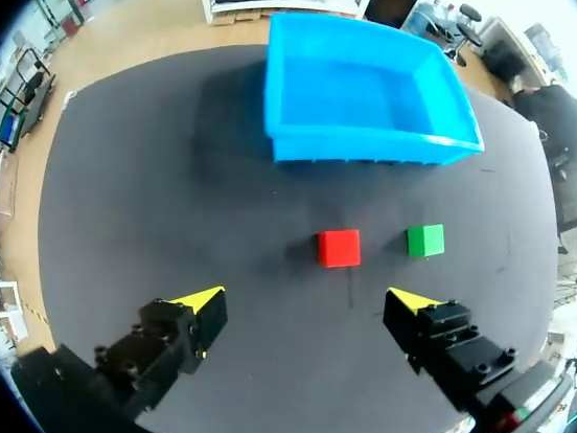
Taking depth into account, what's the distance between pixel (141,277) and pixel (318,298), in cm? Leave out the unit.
18.6
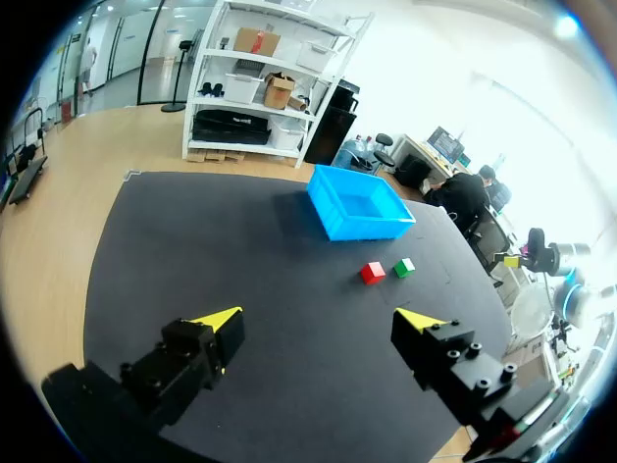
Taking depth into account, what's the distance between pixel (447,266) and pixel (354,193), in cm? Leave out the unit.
36.6
